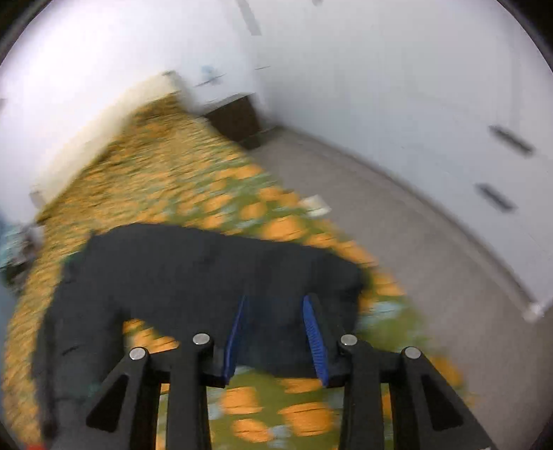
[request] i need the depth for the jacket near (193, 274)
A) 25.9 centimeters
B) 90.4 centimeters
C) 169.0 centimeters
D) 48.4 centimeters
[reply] A)
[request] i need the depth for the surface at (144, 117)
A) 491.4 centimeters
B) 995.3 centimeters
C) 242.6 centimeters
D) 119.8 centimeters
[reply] D)
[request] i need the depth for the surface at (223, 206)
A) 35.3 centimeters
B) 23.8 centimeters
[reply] A)
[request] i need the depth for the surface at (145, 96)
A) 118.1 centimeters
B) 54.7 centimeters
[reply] A)
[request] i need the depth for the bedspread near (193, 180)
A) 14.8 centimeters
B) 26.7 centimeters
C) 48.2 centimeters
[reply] C)
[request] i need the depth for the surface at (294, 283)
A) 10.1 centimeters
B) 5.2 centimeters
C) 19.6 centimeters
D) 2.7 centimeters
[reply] C)
